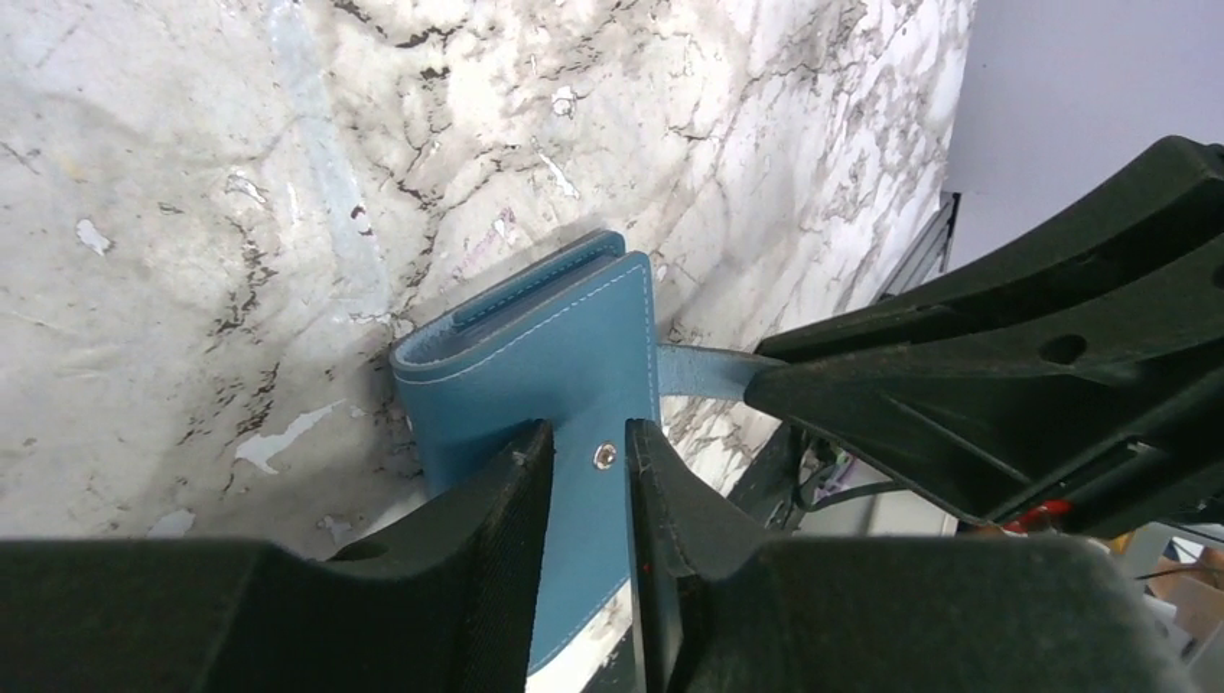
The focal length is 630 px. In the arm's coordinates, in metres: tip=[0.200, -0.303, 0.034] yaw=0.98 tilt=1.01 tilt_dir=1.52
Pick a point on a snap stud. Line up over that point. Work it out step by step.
Snap stud: at (606, 456)
Spot straight below the gripper: (507, 401)
Error right in the picture: about 0.017 m
Error up in the picture: about -0.018 m
Picture right, in the arm's axes = (cos(yaw), sin(yaw)) = (cos(0.98), sin(0.98)) = (0.557, 0.830)
Picture up, in the arm's axes = (-sin(yaw), cos(yaw)) = (-0.830, 0.557)
Move = error right * picture right + error up * picture up = 0.017 * (0.557, 0.830) + (-0.018) * (-0.830, 0.557) = (0.024, 0.004) m
Goal = tip + move = (0.200, -0.303) + (0.024, 0.004) = (0.224, -0.299) m
Distance to move = sqrt(0.024^2 + 0.004^2) = 0.024 m
Lined up before moving (within 0.02 m)? 0.024 >= 0.02, so no
